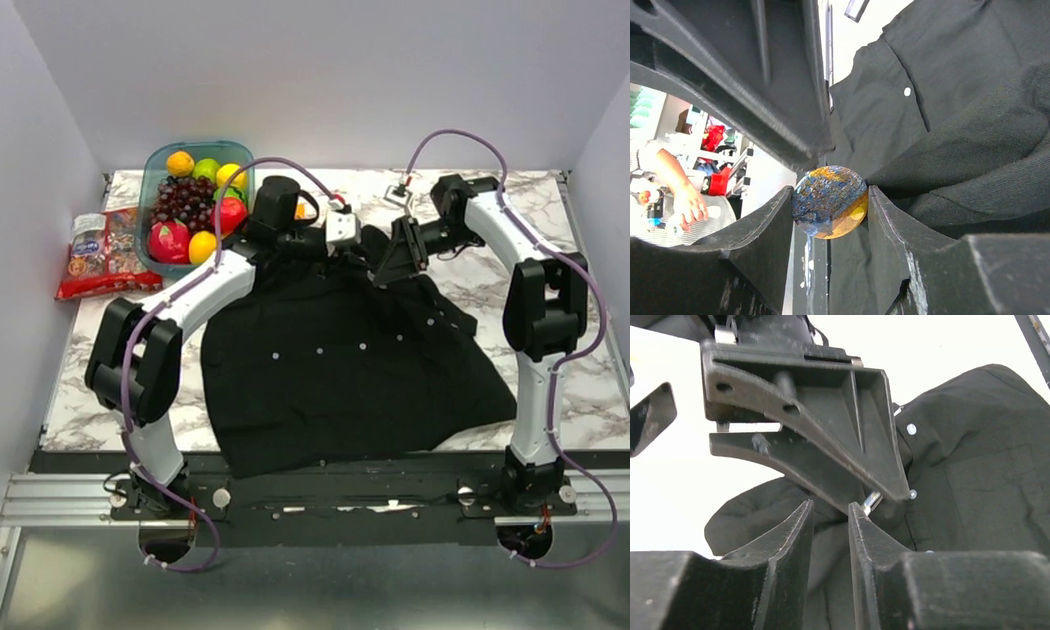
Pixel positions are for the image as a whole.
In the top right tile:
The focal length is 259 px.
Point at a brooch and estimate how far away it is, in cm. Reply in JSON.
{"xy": [830, 201], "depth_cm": 13.8}
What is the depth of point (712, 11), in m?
0.098
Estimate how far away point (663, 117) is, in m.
2.285
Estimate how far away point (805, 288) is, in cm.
47.9
